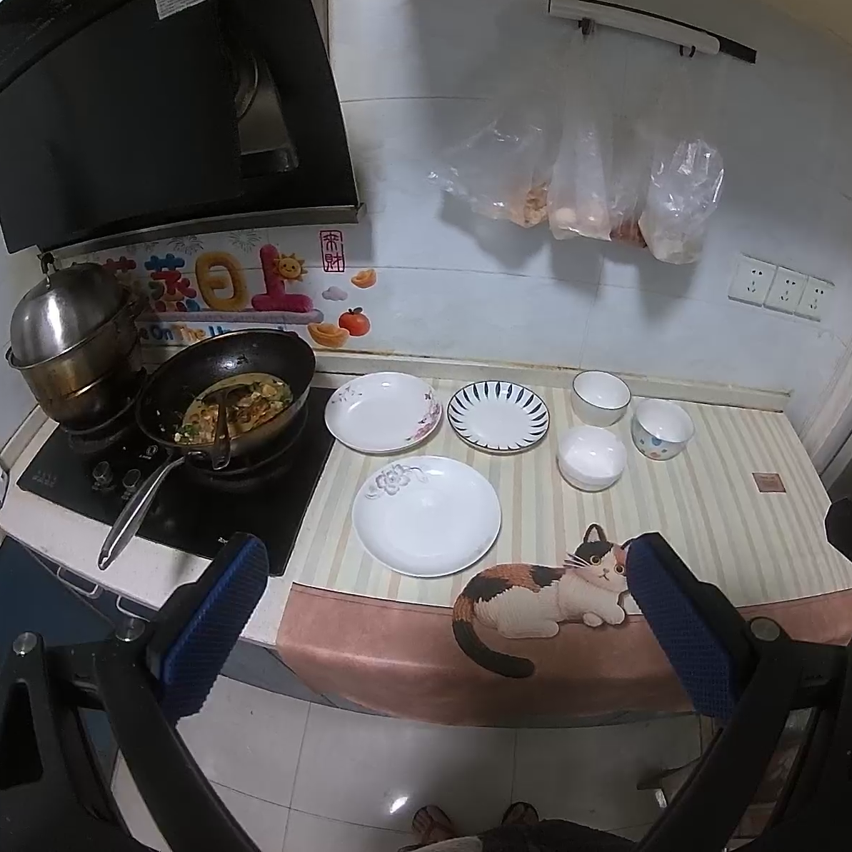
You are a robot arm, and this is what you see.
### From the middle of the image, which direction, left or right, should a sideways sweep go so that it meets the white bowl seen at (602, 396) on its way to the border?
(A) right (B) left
A

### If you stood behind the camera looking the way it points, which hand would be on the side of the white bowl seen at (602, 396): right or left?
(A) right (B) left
A

